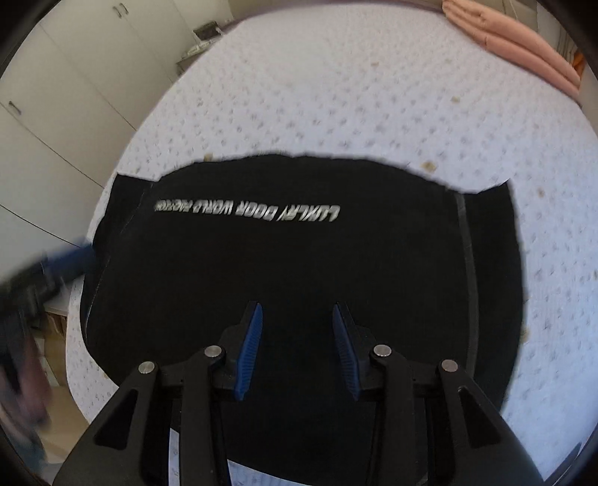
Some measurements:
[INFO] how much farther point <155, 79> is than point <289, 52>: 58.9 cm.
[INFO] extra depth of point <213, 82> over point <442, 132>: 21.4 cm.
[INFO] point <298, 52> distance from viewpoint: 49.2 cm.
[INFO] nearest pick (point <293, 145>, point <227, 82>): Point <293, 145>.
